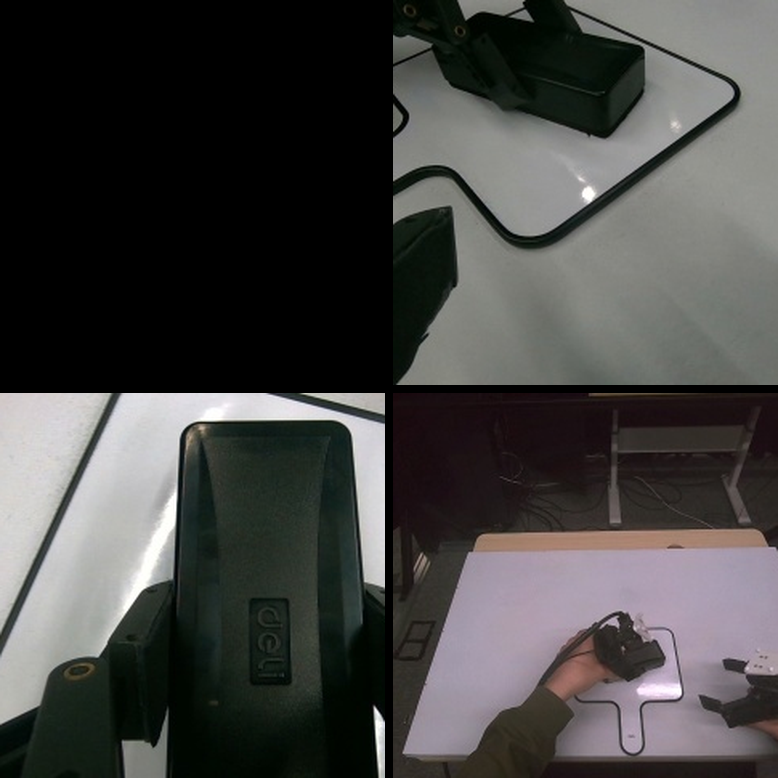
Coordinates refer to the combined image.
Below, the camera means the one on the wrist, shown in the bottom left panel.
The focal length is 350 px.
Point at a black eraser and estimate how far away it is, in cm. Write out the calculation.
Location: (266, 594)
Edge pixels: (175, 599), (361, 599)
Size in pixels = 361 - 175 = 186 px
Real size: about 4.3 cm
Depth = focal length * real size / size in pixels = 350 * 4.3 / 186 = 8.1 cm
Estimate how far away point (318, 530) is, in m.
0.08
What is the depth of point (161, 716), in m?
0.07
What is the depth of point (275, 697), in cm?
7.6
